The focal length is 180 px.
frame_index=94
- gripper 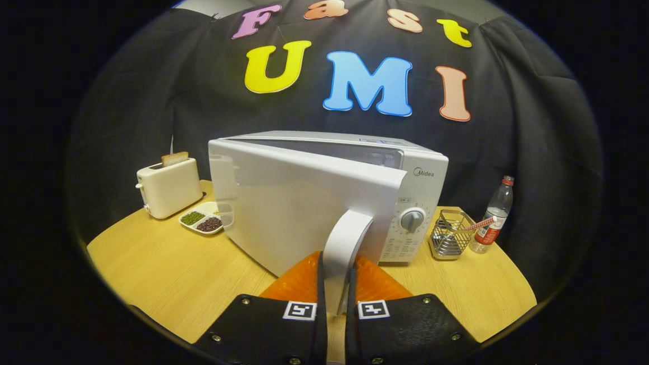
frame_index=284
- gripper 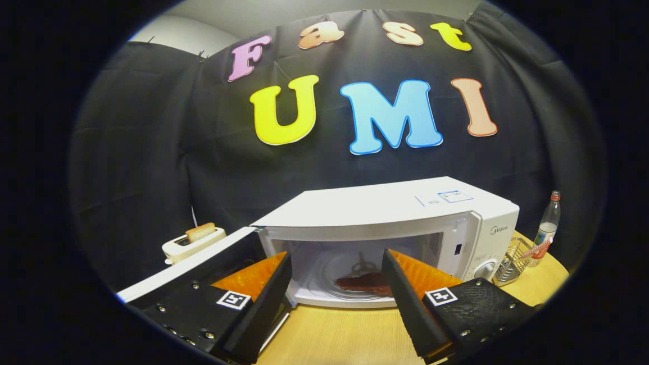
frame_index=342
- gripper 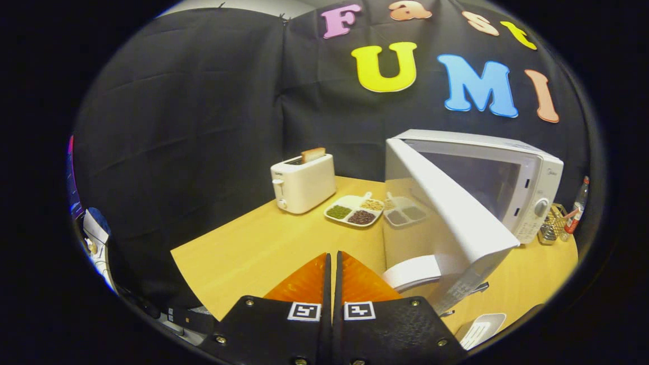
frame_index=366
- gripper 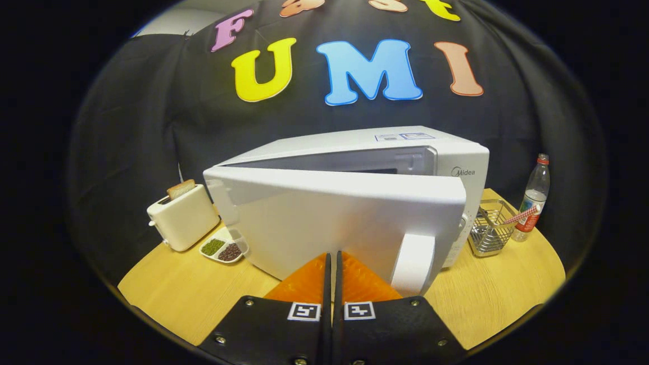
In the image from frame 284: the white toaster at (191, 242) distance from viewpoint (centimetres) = 35.0
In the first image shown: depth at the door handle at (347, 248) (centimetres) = 10.8
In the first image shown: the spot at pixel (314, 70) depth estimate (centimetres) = 58.1
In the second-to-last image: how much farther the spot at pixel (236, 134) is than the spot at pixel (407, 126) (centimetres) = 10.4
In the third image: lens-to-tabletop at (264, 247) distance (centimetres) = 39.8
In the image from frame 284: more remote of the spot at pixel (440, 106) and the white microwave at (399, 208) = spot at pixel (440, 106)
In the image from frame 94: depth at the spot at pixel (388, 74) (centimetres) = 54.0
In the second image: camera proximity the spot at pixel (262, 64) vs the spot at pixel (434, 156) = spot at pixel (434, 156)
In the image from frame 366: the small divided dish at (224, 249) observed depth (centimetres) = 38.2
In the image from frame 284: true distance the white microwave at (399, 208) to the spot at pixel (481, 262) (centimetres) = 15.2
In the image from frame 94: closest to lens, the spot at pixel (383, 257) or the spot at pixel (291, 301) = spot at pixel (291, 301)
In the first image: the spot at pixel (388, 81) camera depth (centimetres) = 55.0
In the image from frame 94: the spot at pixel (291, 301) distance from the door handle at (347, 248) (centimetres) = 5.3
